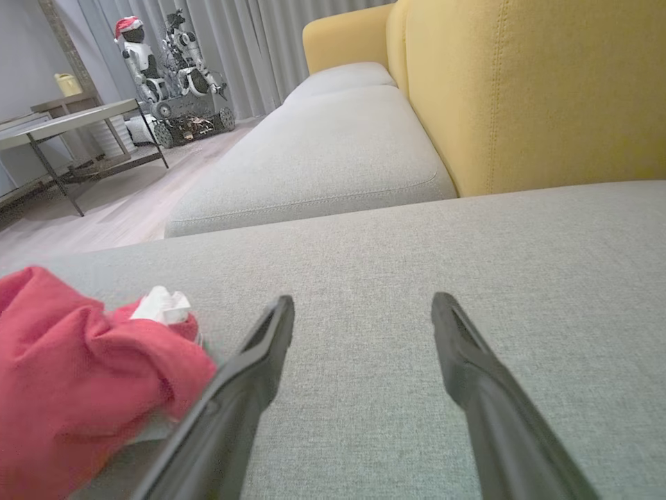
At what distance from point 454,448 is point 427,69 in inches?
35.94

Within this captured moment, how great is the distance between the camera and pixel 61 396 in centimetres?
16.1

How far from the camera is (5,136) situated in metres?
1.925

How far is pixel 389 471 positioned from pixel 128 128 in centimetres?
395.2

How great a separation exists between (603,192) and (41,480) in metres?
0.522

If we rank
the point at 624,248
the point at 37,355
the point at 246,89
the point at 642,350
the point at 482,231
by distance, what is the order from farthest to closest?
the point at 246,89, the point at 482,231, the point at 624,248, the point at 642,350, the point at 37,355

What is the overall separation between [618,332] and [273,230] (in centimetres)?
36.1

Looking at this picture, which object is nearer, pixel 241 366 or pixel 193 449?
pixel 193 449

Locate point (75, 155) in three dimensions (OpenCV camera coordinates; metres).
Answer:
(-2.044, -0.750, 2.878)

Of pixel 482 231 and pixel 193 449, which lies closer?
pixel 193 449

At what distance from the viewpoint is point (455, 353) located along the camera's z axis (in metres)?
0.080

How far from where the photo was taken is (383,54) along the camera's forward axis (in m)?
2.550

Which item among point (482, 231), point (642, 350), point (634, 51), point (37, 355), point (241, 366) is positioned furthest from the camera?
point (634, 51)

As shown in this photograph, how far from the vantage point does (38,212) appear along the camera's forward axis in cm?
225.8

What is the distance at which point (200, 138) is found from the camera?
323.6 cm

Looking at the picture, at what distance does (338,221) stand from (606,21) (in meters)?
0.396

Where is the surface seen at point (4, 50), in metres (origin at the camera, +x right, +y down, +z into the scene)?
(-2.382, -1.449, 2.608)

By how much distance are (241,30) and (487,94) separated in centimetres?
363.3

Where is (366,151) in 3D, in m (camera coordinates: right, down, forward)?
(0.068, -0.196, 0.695)

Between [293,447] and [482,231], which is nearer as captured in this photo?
[293,447]

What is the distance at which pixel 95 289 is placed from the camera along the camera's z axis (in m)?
0.387

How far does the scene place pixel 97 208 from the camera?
203.8 cm

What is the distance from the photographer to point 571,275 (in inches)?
9.82
